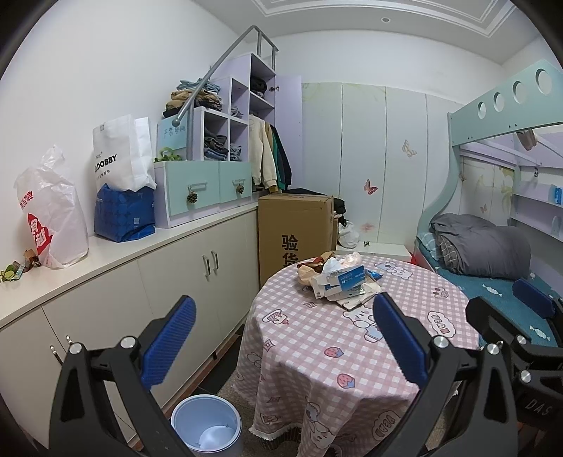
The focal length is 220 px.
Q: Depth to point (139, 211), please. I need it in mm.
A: 726
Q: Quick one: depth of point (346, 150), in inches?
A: 69.4
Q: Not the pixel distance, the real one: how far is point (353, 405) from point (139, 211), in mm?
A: 911
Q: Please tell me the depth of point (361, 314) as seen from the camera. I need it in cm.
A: 42.5
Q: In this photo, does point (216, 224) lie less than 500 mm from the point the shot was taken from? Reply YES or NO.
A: NO
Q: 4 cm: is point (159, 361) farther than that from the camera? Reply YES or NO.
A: YES
